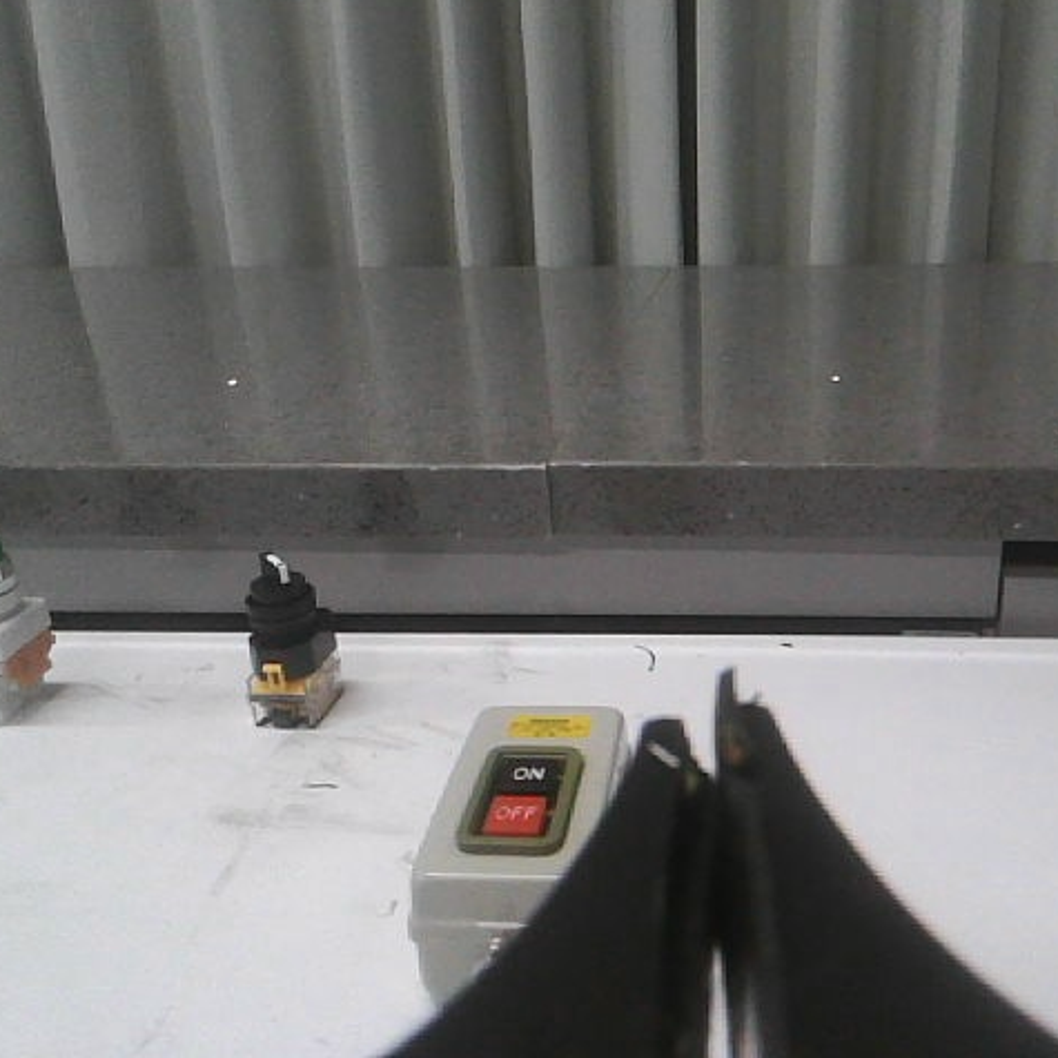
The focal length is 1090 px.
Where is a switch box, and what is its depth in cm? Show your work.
Pixel: (520, 849)
Edge pixels: (427, 990), (568, 709)
Apparent span = √((568 - 427)² + (990 - 709)²) = 314 px
Actual span ≈ 10.4 cm
Distance from the camera = focal length × actual span / apparent span = 1090 × 10.4 / 314 = 36.1 cm
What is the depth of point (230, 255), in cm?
114.9
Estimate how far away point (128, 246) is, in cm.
116.2
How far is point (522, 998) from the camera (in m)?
0.067
